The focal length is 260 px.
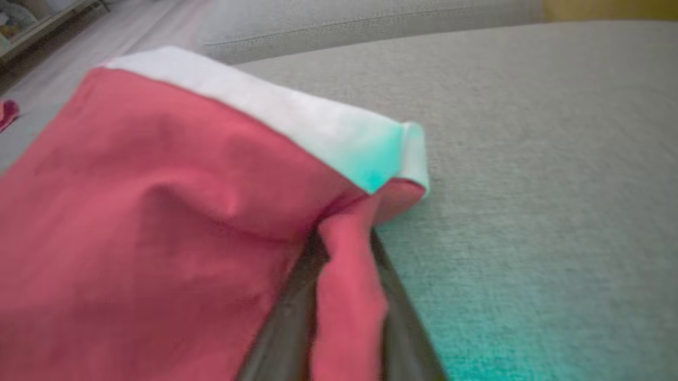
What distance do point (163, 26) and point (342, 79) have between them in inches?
78.24

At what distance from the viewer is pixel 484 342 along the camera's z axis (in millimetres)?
81

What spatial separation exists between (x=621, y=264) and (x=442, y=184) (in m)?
0.069

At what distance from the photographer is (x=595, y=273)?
8.8cm

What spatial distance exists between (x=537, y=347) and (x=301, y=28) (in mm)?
446

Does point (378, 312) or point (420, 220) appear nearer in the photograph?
point (378, 312)

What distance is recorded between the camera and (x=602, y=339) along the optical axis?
0.255 ft

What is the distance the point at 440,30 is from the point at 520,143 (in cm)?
33.5

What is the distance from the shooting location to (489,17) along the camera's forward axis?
35.6 cm

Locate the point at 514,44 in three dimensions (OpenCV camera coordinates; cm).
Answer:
(13.4, -12.8, 19.4)

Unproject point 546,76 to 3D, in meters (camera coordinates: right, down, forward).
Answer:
(0.131, -0.085, 0.160)

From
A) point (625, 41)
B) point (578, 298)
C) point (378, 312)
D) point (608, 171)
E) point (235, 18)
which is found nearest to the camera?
point (378, 312)

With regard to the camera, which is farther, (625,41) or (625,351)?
(625,41)

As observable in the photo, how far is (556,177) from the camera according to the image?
0.368 ft

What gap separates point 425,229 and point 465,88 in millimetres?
109

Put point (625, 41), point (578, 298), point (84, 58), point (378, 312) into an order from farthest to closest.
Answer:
point (84, 58), point (625, 41), point (578, 298), point (378, 312)

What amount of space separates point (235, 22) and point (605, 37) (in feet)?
1.470

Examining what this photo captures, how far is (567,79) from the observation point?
0.156 metres

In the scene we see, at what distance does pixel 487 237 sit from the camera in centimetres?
10.0

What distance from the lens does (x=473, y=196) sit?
111mm

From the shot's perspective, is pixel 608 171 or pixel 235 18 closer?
pixel 608 171

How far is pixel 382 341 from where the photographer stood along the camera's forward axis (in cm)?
6.1

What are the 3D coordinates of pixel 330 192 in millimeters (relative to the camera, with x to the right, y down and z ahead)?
(-3, -6, 78)
